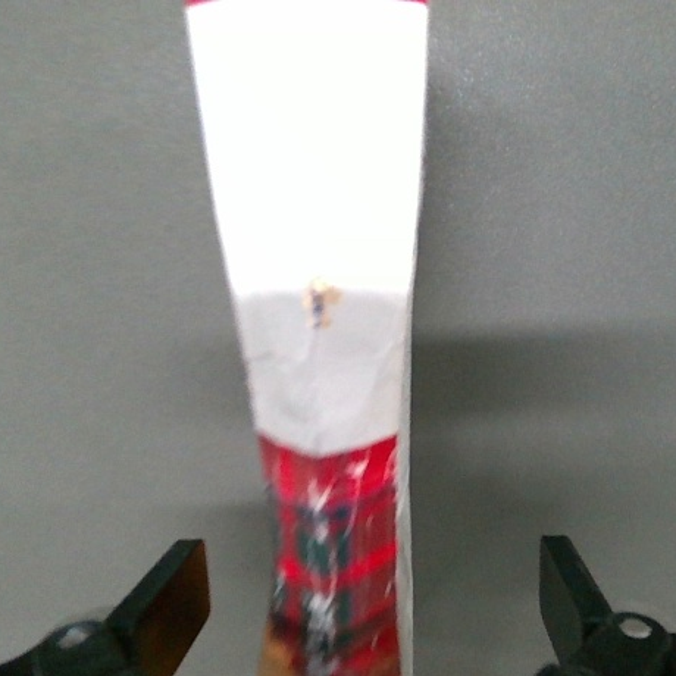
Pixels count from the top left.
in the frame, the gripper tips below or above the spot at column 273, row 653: Above.
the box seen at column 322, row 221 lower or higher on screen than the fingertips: Higher.
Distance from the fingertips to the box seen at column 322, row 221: 99 millimeters.
